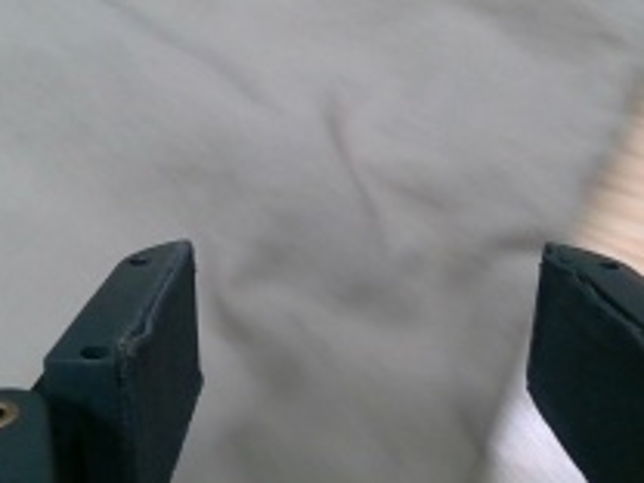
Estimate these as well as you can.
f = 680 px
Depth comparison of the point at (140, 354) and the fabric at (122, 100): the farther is the fabric at (122, 100).
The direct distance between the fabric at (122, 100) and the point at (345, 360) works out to 9.8 centimetres.
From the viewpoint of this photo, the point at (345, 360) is 13.9 centimetres away.
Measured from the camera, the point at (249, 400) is 13.5 centimetres away.
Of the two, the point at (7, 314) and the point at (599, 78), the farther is the point at (599, 78).
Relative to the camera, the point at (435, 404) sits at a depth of 13.2 centimetres.
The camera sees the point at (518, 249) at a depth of 15.1 centimetres.
